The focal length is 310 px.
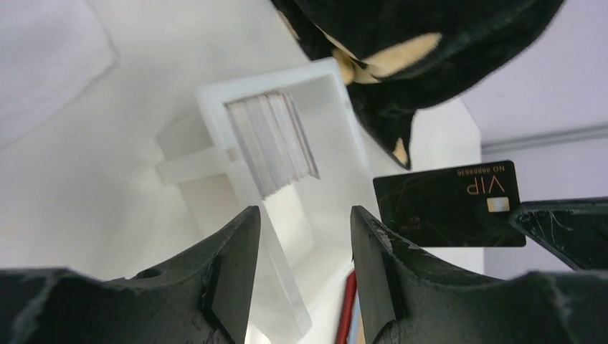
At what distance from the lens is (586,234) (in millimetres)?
155

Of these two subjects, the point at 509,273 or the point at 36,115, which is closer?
the point at 36,115

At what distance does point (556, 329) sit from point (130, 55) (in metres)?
0.23

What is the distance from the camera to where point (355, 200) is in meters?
0.26

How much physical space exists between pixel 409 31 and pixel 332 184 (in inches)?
6.01

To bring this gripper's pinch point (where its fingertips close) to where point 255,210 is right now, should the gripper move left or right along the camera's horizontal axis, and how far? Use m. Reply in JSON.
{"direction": "left", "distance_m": 0.021}

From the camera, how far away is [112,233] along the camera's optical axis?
17.5 cm

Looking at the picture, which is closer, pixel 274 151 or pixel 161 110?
pixel 274 151

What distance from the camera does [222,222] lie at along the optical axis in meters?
0.20

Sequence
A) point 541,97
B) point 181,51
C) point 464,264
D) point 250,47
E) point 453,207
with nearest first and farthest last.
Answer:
point 453,207, point 181,51, point 250,47, point 464,264, point 541,97

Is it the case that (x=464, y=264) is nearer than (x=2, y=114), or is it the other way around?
(x=2, y=114)

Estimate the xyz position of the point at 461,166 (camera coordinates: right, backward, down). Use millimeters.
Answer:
(91, -184, -4)

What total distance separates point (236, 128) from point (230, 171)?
2.4cm

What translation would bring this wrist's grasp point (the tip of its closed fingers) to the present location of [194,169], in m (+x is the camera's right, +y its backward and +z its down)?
(-0.060, -0.020, -0.020)

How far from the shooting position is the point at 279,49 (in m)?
0.29

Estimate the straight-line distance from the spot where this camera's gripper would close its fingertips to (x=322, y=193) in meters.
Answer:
0.12

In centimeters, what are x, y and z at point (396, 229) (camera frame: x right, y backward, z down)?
(6.1, -21.5, 3.9)

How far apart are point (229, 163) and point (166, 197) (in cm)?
7.8

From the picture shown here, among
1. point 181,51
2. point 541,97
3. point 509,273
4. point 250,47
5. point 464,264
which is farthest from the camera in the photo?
point 509,273

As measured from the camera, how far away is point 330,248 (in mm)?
288

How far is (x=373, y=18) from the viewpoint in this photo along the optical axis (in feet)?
0.89

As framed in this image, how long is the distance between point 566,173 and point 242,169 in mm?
893

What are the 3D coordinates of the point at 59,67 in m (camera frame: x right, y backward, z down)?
(-0.130, -0.159, -0.055)

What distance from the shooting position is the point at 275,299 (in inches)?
6.74

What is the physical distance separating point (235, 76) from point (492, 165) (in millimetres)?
196

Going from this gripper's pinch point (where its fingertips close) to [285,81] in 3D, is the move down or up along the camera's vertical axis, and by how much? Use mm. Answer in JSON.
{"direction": "up", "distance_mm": 74}

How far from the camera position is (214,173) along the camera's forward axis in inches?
6.15
